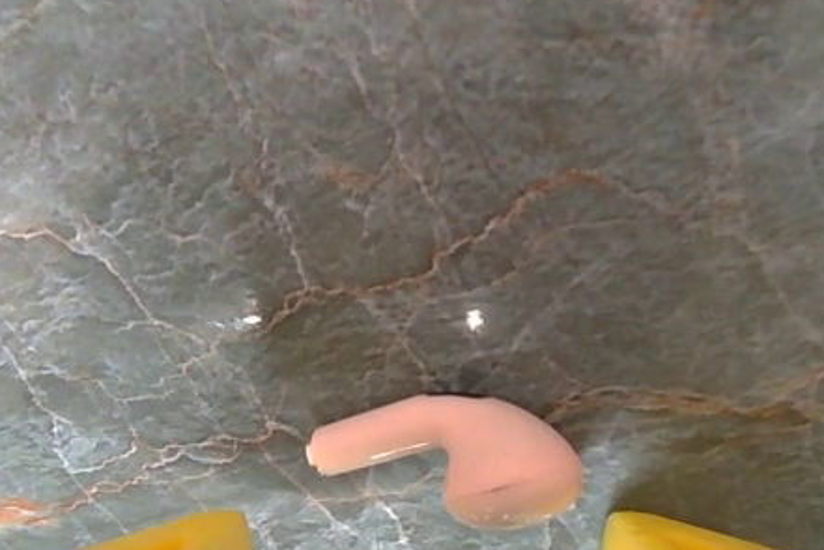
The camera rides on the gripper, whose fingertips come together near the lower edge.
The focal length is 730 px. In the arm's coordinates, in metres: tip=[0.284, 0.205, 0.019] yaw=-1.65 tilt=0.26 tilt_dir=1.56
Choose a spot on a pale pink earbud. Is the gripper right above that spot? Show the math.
Pale pink earbud: pixel (458, 463)
Spot straight below the gripper: (435, 518)
Error right in the picture ≈ 0.004 m
Error up in the picture ≈ 0.014 m
Picture right, in the arm's axes = (cos(yaw), sin(yaw)) = (cos(-1.65), sin(-1.65)) = (-0.079, -0.997)
Picture up, in the arm's axes = (-sin(yaw), cos(yaw)) = (0.997, -0.079)
Move = error right * picture right + error up * picture up = 0.004 * (-0.079, -0.997) + 0.014 * (0.997, -0.079) = (0.014, -0.005) m
Target = tip + move = (0.284, 0.205) + (0.014, -0.005) = (0.298, 0.200) m
Distance to move = sqrt(0.014^2 + (-0.005)^2) = 0.015 m
Lined up (within 0.02 m)? 0.015 < 0.02, so yes
